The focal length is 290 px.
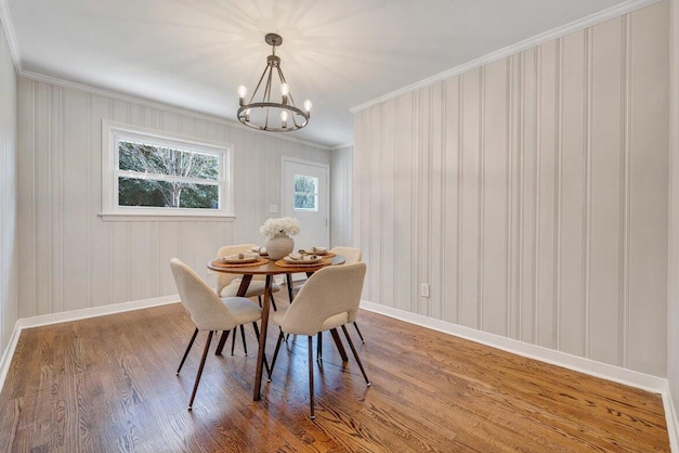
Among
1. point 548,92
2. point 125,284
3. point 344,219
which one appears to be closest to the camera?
point 548,92

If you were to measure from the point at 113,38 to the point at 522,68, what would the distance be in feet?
10.2

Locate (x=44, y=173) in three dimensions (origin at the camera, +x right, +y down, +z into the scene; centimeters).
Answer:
(-280, -50, 283)

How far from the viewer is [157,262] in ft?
11.5

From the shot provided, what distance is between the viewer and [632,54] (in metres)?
1.81

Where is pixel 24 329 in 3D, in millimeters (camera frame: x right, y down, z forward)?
(-2856, 937, 2695)

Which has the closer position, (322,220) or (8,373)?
(8,373)

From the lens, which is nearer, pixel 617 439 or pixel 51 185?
pixel 617 439

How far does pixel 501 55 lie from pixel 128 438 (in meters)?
3.43

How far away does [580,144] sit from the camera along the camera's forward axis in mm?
1997

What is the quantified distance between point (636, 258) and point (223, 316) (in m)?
2.51

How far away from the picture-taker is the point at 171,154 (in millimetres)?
3666

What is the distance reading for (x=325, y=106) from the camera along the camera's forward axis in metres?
3.51

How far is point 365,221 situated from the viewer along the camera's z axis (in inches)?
137

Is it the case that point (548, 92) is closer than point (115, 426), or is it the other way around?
point (115, 426)

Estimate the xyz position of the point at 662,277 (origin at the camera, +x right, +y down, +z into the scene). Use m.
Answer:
(1.92, 0.31, 1.73)

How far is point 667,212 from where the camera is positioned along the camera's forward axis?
1709mm

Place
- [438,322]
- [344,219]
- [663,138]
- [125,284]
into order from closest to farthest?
[663,138] < [438,322] < [125,284] < [344,219]

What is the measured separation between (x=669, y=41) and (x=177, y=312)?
4.50 m

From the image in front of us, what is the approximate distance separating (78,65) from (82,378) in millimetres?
2572

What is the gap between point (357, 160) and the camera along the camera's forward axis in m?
3.53

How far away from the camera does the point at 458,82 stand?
261 cm

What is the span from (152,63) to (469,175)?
2.92 metres
